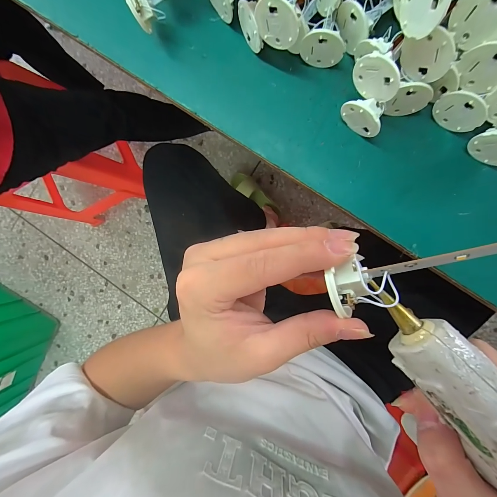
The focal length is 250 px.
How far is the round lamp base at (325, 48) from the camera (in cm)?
22.2
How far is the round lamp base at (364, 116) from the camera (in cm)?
22.1
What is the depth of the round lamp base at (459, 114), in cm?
20.9
